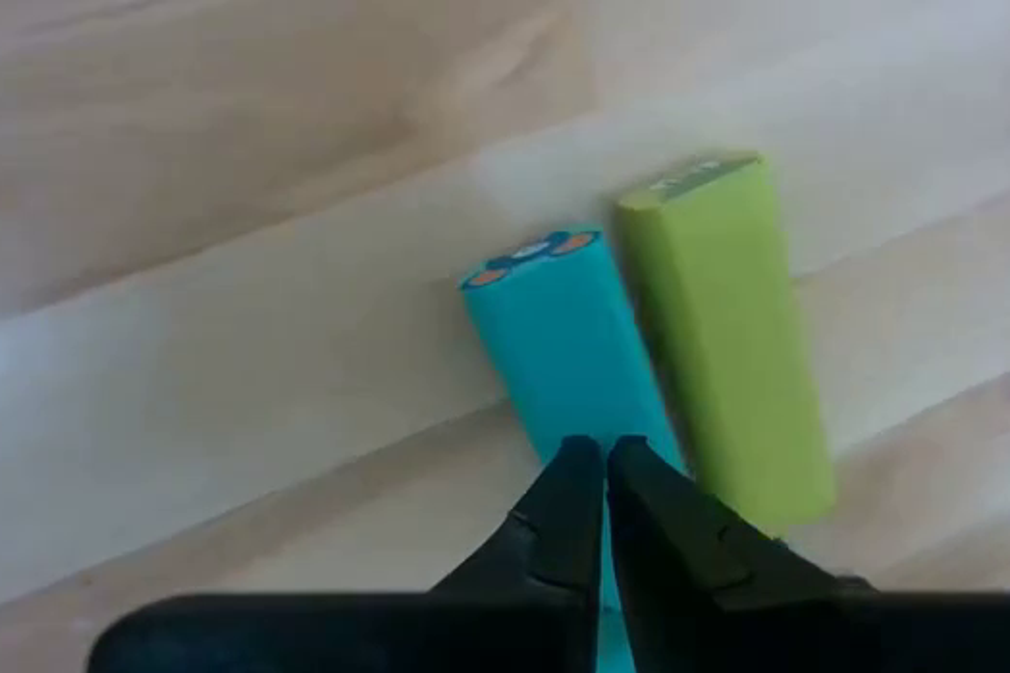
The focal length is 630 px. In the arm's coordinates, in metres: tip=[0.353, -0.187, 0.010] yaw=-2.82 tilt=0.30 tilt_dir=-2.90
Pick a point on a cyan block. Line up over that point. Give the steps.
Cyan block: at (571, 357)
Going straight down, the gripper lands at: (570, 416)
Gap right in the image ≈ -0.005 m
Gap up in the image ≈ 0.019 m
Image right, in the arm's axes = (cos(yaw), sin(yaw)) = (cos(-2.82), sin(-2.82)) = (-0.949, -0.316)
Image up, in the arm's axes = (-sin(yaw), cos(yaw)) = (0.316, -0.949)
Move = gap right * image right + gap up * image up = -0.005 * (-0.949, -0.316) + 0.019 * (0.316, -0.949) = (0.011, -0.016) m
New position = tip + move = (0.353, -0.187) + (0.011, -0.016) = (0.364, -0.203) m
Length of the move = sqrt(0.011^2 + (-0.016)^2) = 0.019 m
Already lined up (within 0.02 m)? 0.019 < 0.02, so yes
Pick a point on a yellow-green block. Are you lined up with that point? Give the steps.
Yellow-green block: at (725, 330)
Going straight down, the gripper lands at: (570, 416)
Gap right in the image ≈ 0.025 m
Gap up in the image ≈ 0.020 m
Image right, in the arm's axes = (cos(yaw), sin(yaw)) = (cos(-2.82), sin(-2.82)) = (-0.949, -0.316)
Image up, in the arm's axes = (-sin(yaw), cos(yaw)) = (0.316, -0.949)
Move = gap right * image right + gap up * image up = 0.025 * (-0.949, -0.316) + 0.020 * (0.316, -0.949) = (-0.017, -0.027) m
New position = tip + move = (0.353, -0.187) + (-0.017, -0.027) = (0.336, -0.214) m
Length of the move = sqrt((-0.017)^2 + (-0.027)^2) = 0.032 m
Lined up (within 0.02 m)? 0.032 >= 0.02, so no
